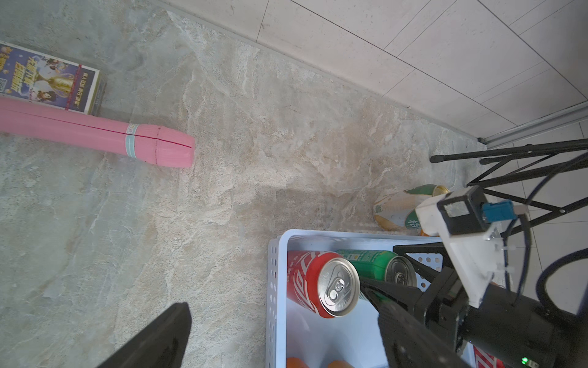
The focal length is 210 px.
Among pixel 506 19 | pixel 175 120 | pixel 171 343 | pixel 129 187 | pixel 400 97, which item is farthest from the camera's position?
pixel 400 97

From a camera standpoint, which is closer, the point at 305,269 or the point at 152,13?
the point at 305,269

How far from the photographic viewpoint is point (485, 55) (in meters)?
0.40

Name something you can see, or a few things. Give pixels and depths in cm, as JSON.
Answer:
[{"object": "pink roll", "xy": [95, 133], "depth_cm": 21.7}]

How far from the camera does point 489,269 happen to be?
7.37 inches

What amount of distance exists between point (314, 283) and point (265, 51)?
1.193ft

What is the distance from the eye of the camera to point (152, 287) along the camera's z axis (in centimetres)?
23.9

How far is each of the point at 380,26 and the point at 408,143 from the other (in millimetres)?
242

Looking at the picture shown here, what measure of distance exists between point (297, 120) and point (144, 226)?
27.5cm

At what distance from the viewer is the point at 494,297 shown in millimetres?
189

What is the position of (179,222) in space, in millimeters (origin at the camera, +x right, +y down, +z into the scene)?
(-135, 35, 263)

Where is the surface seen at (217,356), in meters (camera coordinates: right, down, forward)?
(-0.083, 0.187, 0.251)

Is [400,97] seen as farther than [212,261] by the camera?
Yes

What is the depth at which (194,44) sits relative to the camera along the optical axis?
316 mm

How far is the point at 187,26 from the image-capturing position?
31.8 cm

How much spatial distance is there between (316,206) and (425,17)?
0.34 m

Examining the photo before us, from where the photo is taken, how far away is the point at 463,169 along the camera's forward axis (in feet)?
1.84

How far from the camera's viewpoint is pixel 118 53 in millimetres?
272
